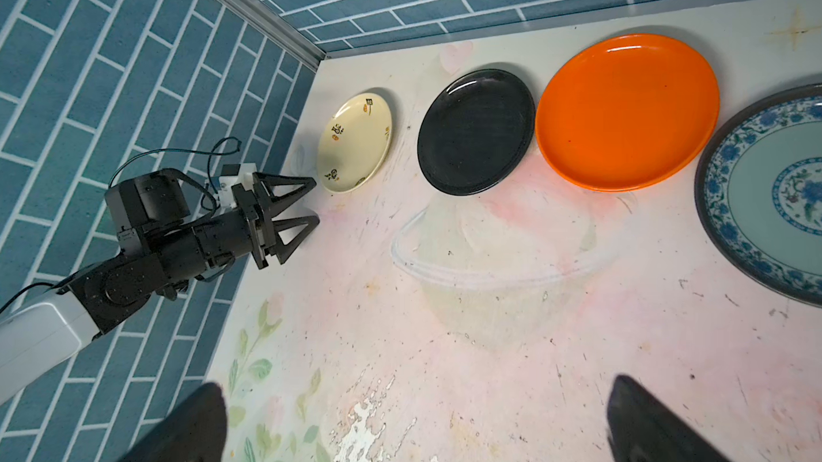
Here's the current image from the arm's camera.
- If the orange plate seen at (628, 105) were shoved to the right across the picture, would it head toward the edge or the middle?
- the edge
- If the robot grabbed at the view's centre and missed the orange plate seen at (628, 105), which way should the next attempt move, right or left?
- right
